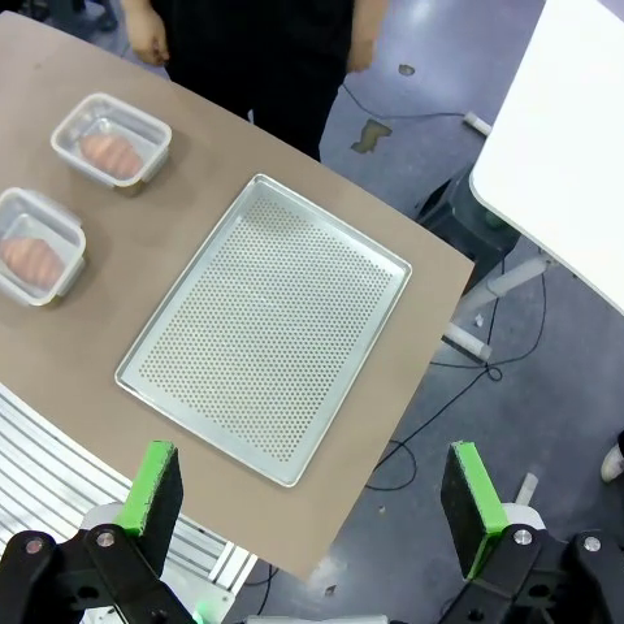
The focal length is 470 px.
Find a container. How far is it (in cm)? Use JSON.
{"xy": [21, 213], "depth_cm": 65.9}
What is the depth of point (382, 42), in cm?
204.0
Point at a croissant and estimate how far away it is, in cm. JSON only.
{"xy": [108, 152], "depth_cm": 67.5}
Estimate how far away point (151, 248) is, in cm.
70.2
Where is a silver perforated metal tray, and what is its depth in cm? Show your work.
Pixel: (250, 354)
Edge pixels: (200, 435), (336, 218)
Size in pixels = sqrt((336 - 200)^2 + (435 - 218)^2) = 256 px
Actual size: about 40.5 cm
Distance from the camera = focal length * actual size / size in pixels = 470 * 40.5 / 256 = 74.4 cm
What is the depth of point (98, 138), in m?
0.687
